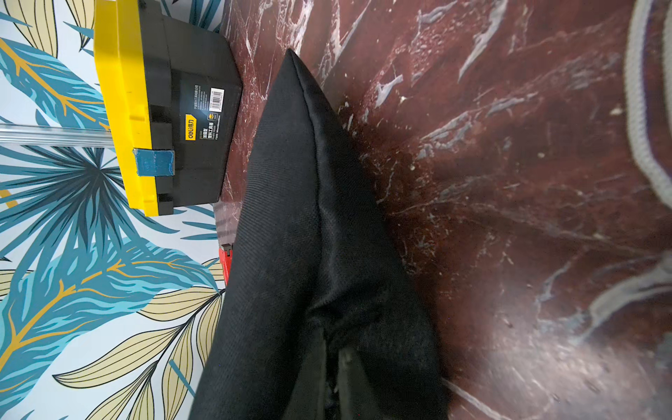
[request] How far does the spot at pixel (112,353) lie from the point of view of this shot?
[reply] Close to 53.8 centimeters.
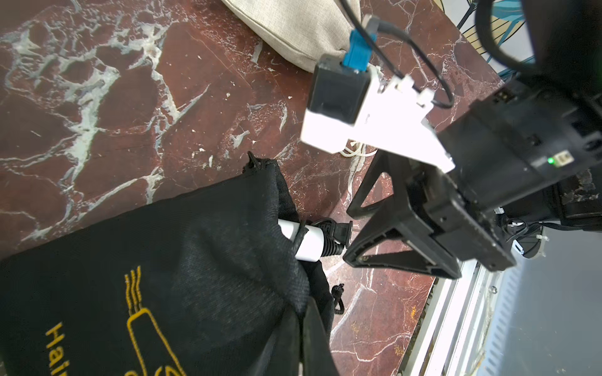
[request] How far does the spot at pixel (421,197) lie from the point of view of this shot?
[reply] Close to 12.8 centimeters.
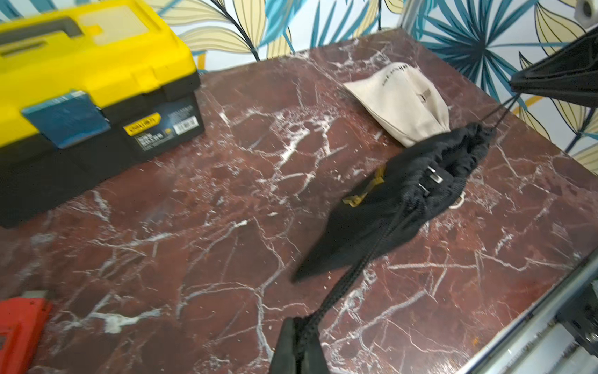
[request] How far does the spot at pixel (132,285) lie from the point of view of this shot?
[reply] Close to 32.3 centimeters.
